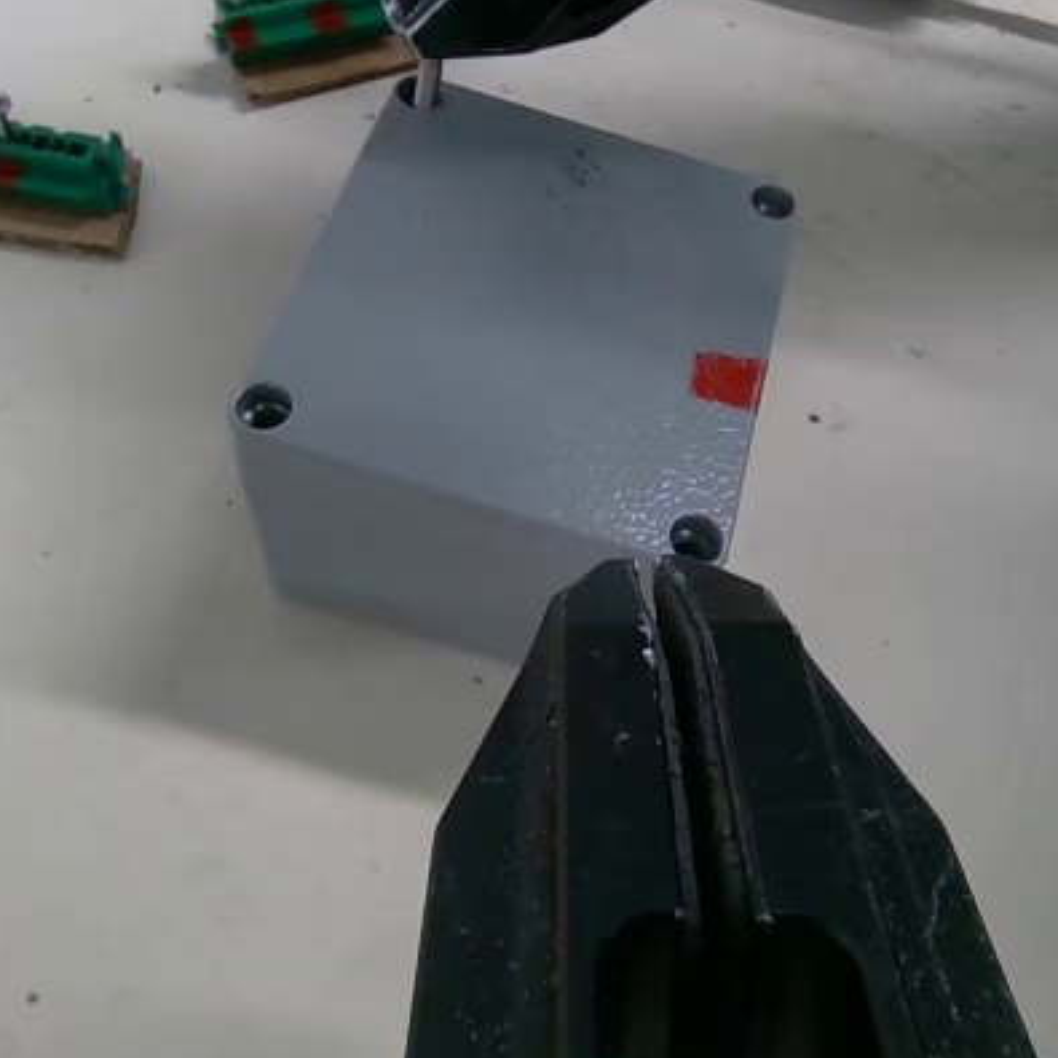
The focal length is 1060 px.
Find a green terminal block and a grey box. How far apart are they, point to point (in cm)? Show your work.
Green terminal block: pixel (49, 167), depth ≈ 21.2 cm
Grey box: pixel (502, 387), depth ≈ 15.3 cm
Difference in the image plane ≈ 10.8 cm
Depth difference = 21.2 - 15.3 = 5.9 cm
Distance = sqrt(difference in the image plane^2 + depth difference^2) = sqrt(10.8^2 + 5.9^2) = 12.3 cm
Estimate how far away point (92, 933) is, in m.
0.16
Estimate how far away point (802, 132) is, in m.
0.27
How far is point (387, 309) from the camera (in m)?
0.15
